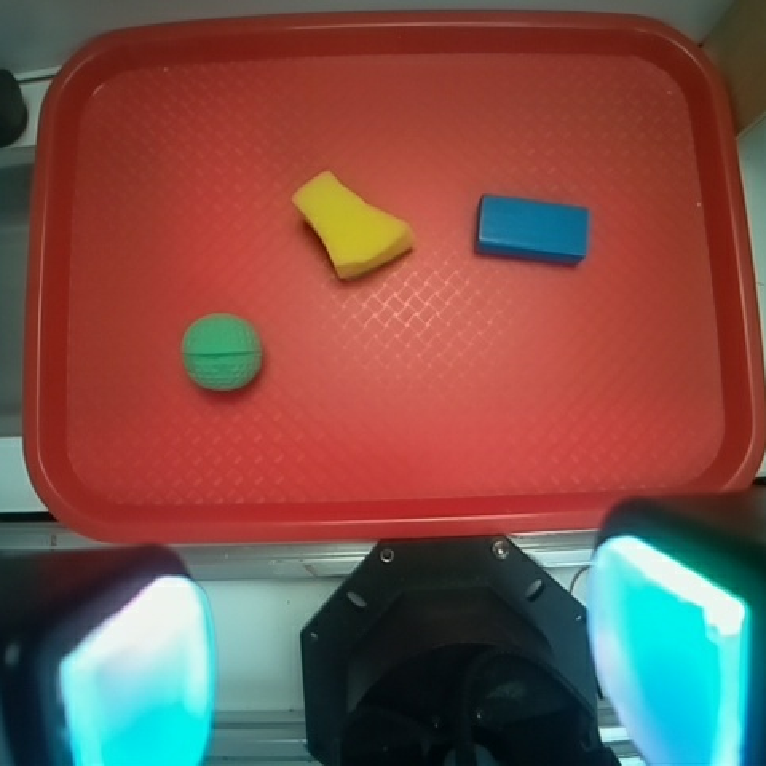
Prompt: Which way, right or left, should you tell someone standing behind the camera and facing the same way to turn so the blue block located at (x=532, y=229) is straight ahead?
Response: right

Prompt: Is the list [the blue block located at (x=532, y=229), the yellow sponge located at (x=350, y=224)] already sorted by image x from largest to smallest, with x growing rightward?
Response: yes

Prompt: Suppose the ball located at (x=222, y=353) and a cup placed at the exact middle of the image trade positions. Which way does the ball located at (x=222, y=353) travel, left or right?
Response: right

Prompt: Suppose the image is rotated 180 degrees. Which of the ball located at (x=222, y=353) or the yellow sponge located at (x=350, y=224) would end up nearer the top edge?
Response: the ball

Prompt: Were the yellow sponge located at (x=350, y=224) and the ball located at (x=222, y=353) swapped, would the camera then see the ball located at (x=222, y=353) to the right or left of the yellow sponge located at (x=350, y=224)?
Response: right

